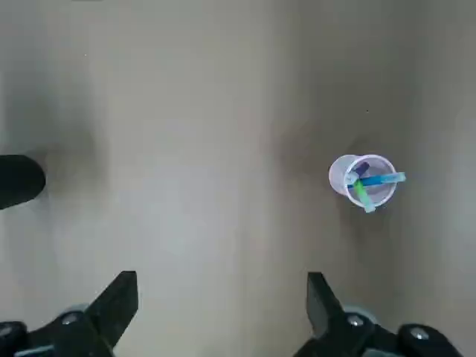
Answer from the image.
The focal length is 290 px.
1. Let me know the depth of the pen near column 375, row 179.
About 19.6 in
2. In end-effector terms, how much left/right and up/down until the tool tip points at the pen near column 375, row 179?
9.4 in to the right; 0.5 in up
